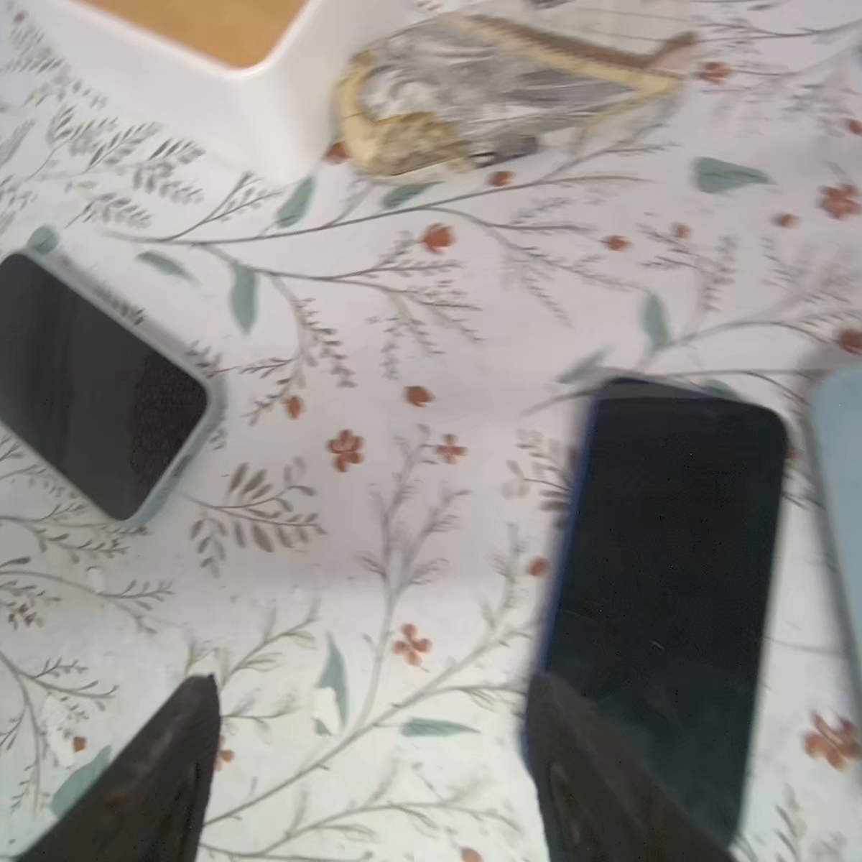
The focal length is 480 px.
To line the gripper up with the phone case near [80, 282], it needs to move 15.8 cm left.
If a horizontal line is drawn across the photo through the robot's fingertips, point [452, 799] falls below it.
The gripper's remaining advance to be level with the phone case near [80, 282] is 19.8 cm.
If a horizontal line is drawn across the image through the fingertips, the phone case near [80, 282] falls above it.
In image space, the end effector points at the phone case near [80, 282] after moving up.
